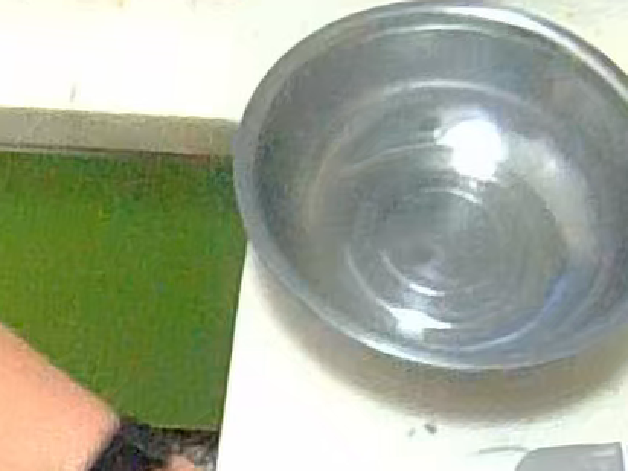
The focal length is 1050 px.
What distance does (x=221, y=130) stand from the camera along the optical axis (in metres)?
0.84

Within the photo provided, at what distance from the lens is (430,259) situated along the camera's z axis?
76.9 cm

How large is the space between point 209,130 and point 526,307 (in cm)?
29.0

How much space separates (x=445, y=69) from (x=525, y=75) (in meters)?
0.06

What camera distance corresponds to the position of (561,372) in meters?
0.71

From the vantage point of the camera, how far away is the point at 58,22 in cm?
92.2

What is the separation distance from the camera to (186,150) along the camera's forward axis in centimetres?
87.9

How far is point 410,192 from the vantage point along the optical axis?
0.78m

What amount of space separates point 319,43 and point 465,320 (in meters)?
0.23

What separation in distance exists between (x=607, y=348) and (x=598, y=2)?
0.39 meters

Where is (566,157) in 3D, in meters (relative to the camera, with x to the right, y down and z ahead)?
(0.179, -0.056, 0.745)

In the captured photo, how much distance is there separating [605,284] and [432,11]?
243 mm

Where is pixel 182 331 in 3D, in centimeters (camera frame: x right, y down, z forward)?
(-13.2, 9.5, 106.4)

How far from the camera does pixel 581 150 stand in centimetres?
73.7

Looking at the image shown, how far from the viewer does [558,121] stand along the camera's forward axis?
2.464ft

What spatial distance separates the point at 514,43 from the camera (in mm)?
766

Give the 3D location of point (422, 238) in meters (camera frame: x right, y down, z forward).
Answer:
(0.080, 0.002, 0.774)

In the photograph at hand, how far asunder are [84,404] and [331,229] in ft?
1.25
